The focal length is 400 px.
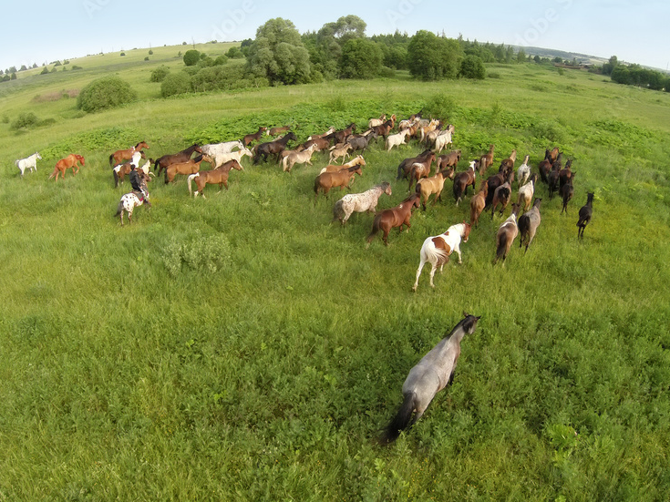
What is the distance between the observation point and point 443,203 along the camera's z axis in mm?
12147

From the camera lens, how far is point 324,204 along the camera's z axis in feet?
38.7

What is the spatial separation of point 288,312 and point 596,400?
16.2 ft

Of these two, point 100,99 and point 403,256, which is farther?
point 100,99

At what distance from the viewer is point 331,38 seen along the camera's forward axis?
62.7 m

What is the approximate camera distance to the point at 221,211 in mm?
11514

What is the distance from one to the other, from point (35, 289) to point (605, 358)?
10.6m

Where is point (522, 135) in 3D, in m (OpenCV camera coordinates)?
(9.17, -5.65, 19.11)

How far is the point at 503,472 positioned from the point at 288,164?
473 inches

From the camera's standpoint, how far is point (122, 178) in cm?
1437

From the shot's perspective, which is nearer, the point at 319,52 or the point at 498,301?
the point at 498,301

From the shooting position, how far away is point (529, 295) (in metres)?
7.81

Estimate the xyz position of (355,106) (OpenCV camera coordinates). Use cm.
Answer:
(134, -959, 2619)

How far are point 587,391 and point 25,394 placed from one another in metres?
8.11

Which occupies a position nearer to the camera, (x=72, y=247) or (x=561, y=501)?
(x=561, y=501)

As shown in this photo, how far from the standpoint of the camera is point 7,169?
679 inches

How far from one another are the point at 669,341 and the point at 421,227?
5.67m

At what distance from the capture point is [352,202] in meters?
10.5

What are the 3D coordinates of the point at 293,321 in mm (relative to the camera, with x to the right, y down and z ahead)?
(-706, 1216, 6887)

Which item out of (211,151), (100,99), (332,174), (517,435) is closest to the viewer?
(517,435)

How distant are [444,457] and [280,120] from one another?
64.7 feet

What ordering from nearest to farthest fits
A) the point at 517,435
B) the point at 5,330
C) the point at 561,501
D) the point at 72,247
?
the point at 561,501, the point at 517,435, the point at 5,330, the point at 72,247

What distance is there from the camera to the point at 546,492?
445cm
